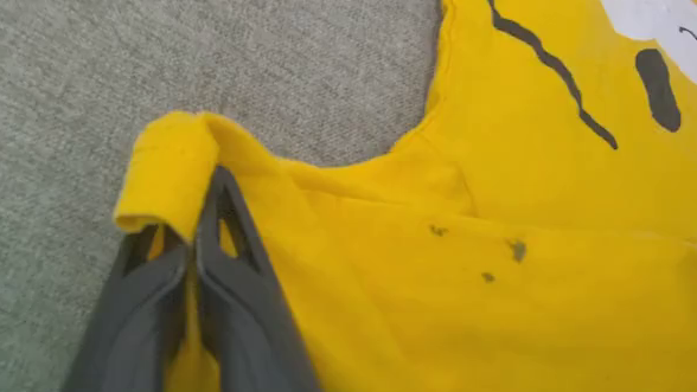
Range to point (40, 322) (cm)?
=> 11.1 cm
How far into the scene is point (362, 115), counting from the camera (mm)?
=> 166 mm
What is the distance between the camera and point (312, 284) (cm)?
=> 11.8 cm
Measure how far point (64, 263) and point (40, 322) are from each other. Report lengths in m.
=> 0.012 m
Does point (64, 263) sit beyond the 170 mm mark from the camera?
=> no
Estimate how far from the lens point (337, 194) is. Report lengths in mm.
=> 135 mm
